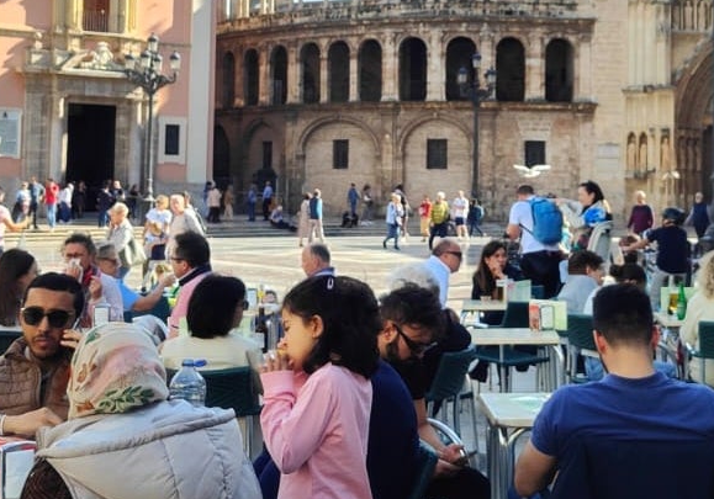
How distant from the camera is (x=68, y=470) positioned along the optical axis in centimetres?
294

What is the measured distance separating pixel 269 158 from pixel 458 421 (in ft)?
109

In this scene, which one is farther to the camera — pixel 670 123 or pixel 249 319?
pixel 670 123

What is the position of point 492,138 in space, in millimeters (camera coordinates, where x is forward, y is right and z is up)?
(36389, 4446, 3634)

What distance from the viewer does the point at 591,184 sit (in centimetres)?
1410

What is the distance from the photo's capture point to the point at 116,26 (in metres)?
31.7

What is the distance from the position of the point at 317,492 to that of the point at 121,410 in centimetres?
81

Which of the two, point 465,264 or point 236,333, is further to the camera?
point 465,264

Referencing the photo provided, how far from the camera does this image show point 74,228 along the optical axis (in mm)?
28834

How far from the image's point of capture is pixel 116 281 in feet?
28.2

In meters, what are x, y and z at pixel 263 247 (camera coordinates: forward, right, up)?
(27.58, -2.25, 0.08)

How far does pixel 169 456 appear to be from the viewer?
117 inches

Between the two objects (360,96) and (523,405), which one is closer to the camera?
(523,405)

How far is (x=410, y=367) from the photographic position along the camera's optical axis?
5.08 metres

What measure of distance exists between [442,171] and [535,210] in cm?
2501

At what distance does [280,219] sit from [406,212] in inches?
146

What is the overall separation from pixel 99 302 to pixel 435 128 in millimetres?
29679

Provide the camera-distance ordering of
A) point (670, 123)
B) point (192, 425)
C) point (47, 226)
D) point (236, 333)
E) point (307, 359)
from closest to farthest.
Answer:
point (192, 425) < point (307, 359) < point (236, 333) < point (47, 226) < point (670, 123)

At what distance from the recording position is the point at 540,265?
10981 millimetres

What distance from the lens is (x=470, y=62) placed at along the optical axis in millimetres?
38031

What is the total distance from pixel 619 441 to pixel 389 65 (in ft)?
113

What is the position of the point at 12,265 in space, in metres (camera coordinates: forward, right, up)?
(6.75, -1.99, -0.08)

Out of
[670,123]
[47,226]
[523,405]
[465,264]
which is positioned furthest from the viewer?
[670,123]
